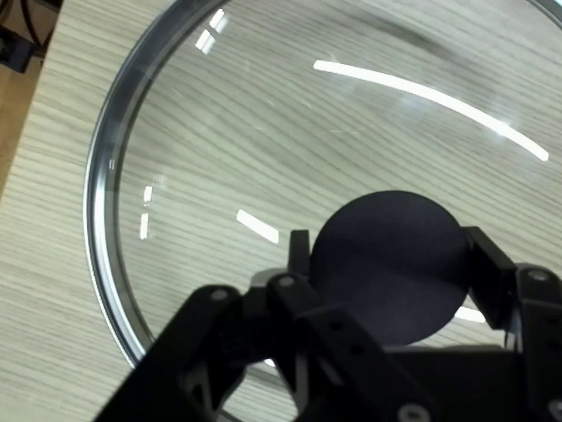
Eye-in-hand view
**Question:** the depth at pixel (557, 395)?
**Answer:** 0.07 m.

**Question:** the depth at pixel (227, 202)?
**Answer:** 0.26 m.

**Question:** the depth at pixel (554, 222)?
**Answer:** 0.26 m.

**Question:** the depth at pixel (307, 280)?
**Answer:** 0.12 m.

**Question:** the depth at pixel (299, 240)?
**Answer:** 0.15 m.

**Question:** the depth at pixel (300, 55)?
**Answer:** 0.24 m.

